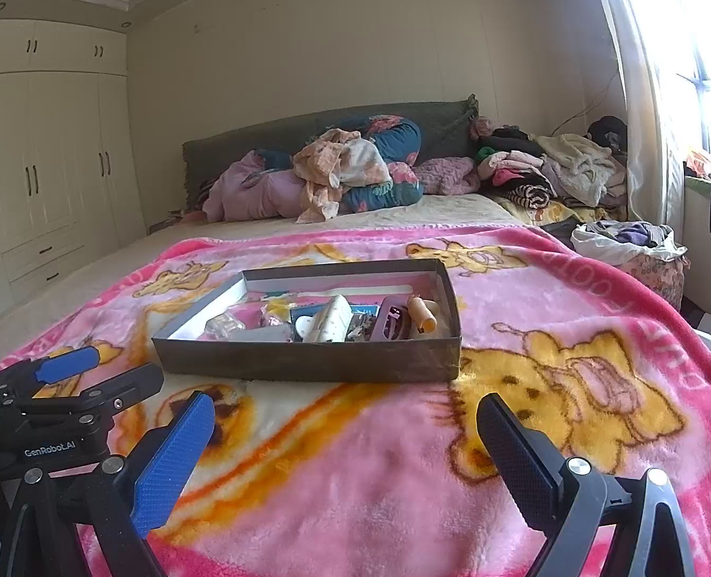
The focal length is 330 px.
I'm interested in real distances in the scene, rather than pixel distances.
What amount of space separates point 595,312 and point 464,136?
1881 mm

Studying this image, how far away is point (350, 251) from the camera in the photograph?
0.67 metres

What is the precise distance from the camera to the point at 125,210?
2370 millimetres

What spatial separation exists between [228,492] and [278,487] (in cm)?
3.5

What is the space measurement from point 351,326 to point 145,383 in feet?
0.65

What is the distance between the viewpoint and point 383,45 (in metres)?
1.92

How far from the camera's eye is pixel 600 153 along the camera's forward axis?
4.283ft

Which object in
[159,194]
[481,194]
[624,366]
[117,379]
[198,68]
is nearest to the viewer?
[117,379]

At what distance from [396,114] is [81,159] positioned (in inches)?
96.48

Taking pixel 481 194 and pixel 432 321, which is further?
pixel 481 194

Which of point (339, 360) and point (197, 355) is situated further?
point (197, 355)

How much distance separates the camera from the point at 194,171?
2187 mm

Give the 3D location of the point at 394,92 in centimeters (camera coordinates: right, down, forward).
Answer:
(28.9, -140.5, 203.2)

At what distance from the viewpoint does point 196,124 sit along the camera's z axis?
225.4 cm

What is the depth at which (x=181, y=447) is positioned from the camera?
8.1cm

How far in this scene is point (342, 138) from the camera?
1.32 m

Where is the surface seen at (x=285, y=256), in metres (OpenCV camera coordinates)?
(-0.148, -0.068, 0.680)

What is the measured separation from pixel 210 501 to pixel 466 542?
0.511 feet

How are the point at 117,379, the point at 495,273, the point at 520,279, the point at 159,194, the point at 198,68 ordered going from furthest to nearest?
the point at 159,194, the point at 198,68, the point at 495,273, the point at 520,279, the point at 117,379

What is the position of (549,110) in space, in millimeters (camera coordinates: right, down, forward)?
(1423, -1325, 1837)

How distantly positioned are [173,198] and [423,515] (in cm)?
301.5

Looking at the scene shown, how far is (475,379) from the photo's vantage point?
0.815ft

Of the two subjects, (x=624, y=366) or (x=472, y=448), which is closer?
(x=472, y=448)
